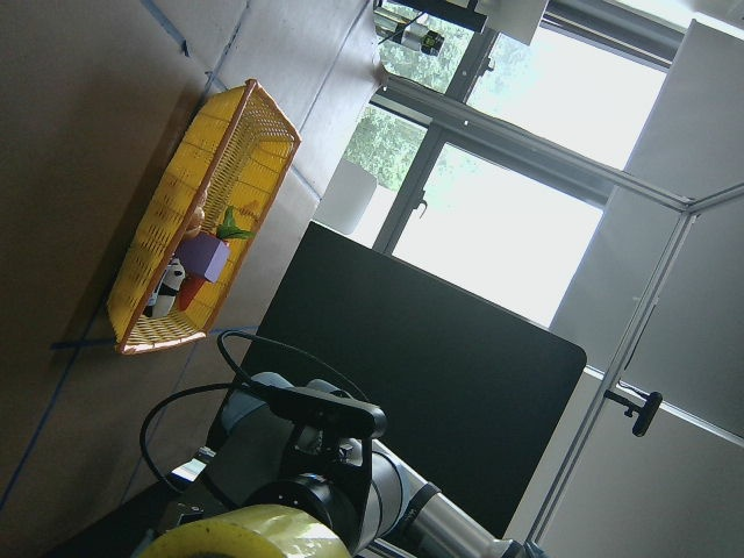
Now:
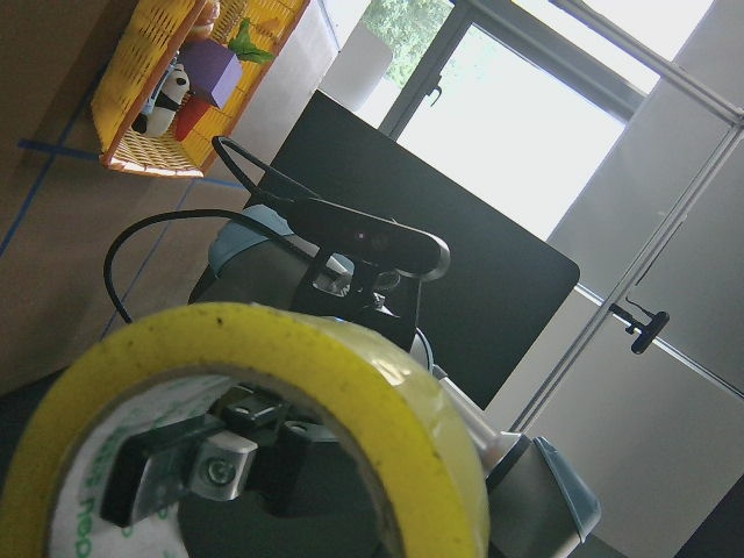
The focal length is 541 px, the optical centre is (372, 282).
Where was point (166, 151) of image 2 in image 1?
[172, 323]
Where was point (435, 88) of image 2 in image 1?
[421, 202]
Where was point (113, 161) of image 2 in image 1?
[126, 347]
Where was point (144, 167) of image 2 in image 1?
[153, 345]
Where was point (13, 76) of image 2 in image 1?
[45, 301]
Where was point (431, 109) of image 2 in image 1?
[421, 220]
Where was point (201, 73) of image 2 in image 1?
[194, 262]
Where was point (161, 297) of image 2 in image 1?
[180, 441]
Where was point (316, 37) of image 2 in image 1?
[297, 196]
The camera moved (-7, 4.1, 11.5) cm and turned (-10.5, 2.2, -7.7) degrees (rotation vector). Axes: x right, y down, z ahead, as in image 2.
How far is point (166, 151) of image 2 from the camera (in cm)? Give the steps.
Same point in image 1: (172, 323)
Lens distortion: small
Without the rotation = (172, 323) rotated by (10.5, -2.2, 7.7) degrees = (149, 194)
Disparity in y = 194 − 151 = 43 px
Pixels from centre = 194 − 282 = -88 px
Depth = (focal length × move down − pixels from centre × move ahead) ÷ disparity = (541 × 4.1 − (-88) × 11.5) ÷ 43 = (2218.1 − (-1012)) ÷ 43 = 3230.1 ÷ 43 = 75.1 cm
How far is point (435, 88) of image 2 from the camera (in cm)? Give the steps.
Same point in image 1: (421, 202)
Lens distortion: small
Without the rotation = (421, 202) rotated by (10.5, -2.2, 7.7) degrees = (419, 104)
Disparity in x = 419 − 435 = -16 px
Pixels from centre = 419 − 372 = 47 px
Depth = (focal length × move right − pixels from centre × move ahead) ÷ disparity = (541 × (-7) − 47 × 11.5) ÷ (-16) = (-3787 − 540.5) ÷ (-16) = -4327.5 ÷ (-16) = 270.5 cm
